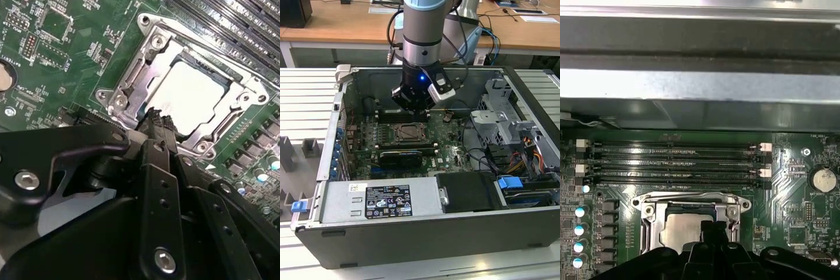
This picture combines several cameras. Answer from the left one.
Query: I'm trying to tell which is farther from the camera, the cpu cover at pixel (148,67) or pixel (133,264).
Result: It would be the cpu cover at pixel (148,67).
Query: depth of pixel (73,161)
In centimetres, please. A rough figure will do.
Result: It's about 9cm away.
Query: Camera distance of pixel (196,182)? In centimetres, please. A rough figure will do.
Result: Around 11cm.
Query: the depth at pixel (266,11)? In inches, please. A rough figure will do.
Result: 6in, roughly.
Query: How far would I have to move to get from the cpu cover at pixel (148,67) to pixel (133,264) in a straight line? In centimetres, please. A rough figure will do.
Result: It comes to 13cm.
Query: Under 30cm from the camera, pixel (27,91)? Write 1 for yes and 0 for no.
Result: 1
